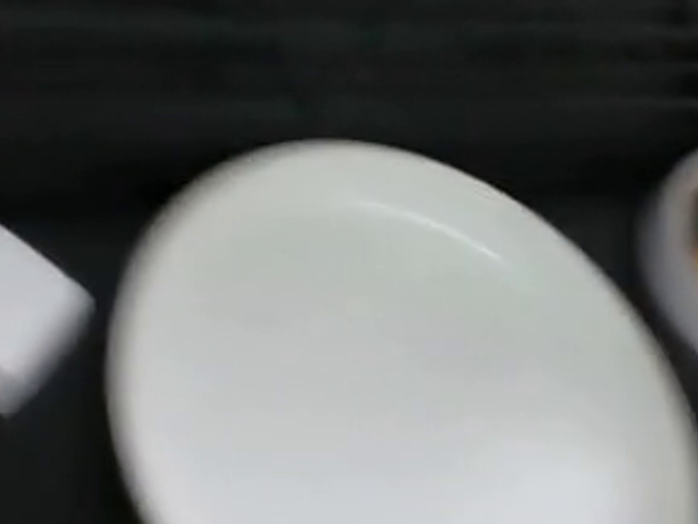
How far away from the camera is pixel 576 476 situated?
487mm

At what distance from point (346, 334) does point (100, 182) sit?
94 mm

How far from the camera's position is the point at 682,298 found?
1.808 ft

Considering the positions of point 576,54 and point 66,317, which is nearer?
point 66,317

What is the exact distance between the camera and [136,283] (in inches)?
17.34

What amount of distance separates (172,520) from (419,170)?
6.40 inches

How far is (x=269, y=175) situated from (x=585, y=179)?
0.15 meters

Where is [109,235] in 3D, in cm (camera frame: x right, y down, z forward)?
(-7.8, -0.9, 47.1)

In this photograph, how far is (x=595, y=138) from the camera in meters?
0.57

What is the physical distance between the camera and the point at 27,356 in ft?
1.34

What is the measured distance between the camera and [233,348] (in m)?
0.45

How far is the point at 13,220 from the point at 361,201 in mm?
119

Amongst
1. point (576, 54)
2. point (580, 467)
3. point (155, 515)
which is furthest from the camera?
point (576, 54)

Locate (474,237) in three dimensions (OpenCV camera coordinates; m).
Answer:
(0.044, -0.009, 0.515)

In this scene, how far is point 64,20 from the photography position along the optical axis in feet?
1.59

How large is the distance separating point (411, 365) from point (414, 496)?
0.155 feet

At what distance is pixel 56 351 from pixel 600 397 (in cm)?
18.7

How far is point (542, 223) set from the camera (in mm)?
519

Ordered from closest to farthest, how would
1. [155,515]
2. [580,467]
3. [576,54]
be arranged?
1. [155,515]
2. [580,467]
3. [576,54]

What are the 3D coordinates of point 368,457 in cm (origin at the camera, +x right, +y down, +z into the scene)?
(0.6, 6.2, 45.9)

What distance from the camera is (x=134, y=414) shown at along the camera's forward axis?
16.47 inches

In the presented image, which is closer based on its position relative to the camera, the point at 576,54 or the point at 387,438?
the point at 387,438
